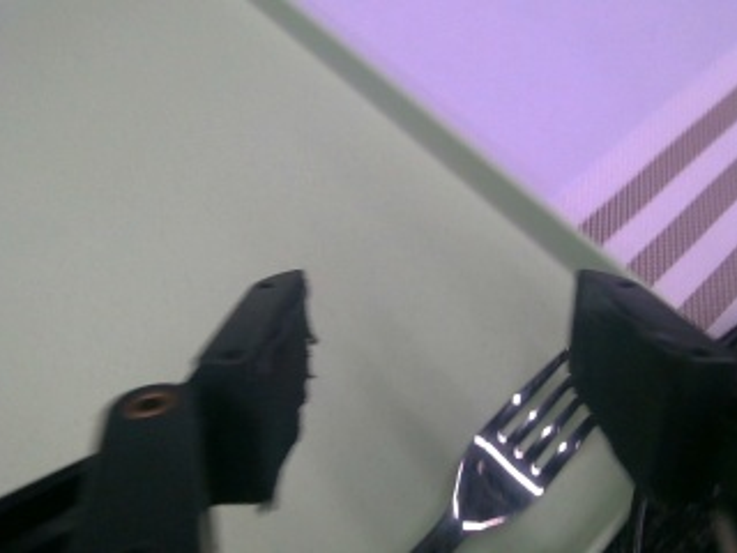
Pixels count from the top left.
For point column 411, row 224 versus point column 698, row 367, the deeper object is point column 411, row 224.
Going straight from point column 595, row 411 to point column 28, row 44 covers 30 cm.
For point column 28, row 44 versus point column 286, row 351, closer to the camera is point column 286, row 351.
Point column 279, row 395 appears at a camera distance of 8 cm.
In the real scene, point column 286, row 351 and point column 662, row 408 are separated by 6 cm, point to point.
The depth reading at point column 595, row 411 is 9 cm.
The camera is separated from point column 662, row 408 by 7 cm.
